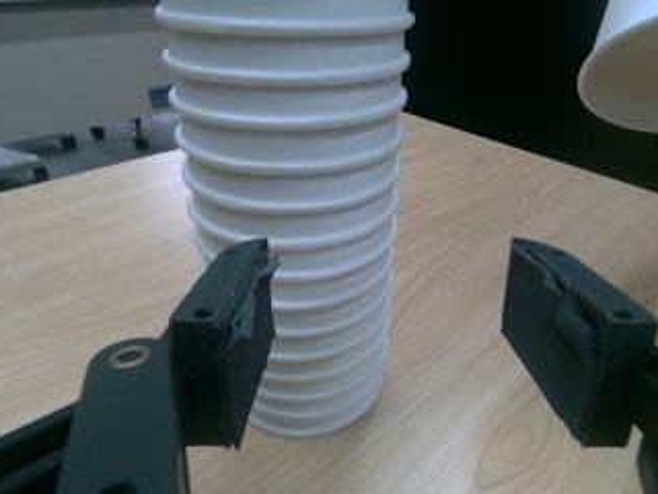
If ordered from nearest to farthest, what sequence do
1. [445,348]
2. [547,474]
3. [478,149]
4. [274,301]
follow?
1. [274,301]
2. [547,474]
3. [445,348]
4. [478,149]

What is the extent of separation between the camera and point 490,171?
0.48 meters

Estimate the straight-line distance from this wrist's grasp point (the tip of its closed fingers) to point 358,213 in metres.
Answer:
0.06

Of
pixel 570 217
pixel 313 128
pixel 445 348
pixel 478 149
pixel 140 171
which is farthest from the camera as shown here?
pixel 478 149

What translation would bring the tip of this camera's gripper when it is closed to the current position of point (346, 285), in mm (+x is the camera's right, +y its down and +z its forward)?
(-6, 7, 63)

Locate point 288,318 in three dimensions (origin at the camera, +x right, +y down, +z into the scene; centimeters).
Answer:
(-1.6, 2.8, 17.7)

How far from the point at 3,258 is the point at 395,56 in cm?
34.5

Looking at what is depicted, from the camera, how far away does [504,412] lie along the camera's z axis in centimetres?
22.9

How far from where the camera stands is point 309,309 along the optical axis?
0.17 m

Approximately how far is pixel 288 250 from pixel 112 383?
10.1 centimetres

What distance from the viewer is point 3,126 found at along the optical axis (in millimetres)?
1287

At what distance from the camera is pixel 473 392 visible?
0.24m

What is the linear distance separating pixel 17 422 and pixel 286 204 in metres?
0.19

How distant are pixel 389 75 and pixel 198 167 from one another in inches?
2.88

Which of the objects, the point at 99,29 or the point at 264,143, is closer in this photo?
the point at 264,143

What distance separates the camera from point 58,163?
1.92 meters

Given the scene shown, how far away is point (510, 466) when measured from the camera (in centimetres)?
20.6

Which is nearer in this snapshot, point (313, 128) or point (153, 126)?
point (313, 128)

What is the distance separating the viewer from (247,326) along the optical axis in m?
0.08

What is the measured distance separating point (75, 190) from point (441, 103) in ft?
3.85

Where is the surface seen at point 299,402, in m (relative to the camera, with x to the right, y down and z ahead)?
(-0.013, 0.070, 0.203)

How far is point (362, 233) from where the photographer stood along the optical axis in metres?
0.17

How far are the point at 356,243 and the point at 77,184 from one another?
0.39 m

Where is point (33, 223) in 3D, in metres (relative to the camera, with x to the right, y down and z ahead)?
(-0.255, -0.021, 0.390)

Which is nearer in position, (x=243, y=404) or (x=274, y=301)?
(x=243, y=404)

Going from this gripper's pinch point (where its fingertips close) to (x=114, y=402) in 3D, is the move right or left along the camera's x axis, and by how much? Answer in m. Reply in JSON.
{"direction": "left", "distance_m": 0.041}

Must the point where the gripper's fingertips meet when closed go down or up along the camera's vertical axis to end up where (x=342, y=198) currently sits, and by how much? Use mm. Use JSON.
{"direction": "up", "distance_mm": 24}
